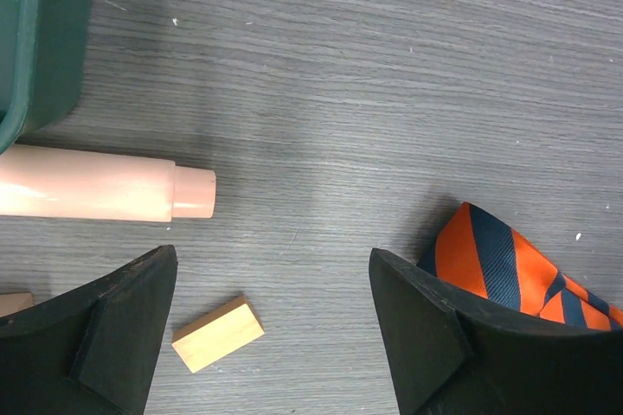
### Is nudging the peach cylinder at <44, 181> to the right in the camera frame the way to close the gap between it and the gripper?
yes

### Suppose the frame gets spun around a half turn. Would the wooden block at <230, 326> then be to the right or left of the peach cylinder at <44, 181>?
left

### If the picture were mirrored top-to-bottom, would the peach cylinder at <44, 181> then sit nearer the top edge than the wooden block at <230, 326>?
no

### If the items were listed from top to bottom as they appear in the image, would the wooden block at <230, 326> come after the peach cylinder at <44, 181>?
yes

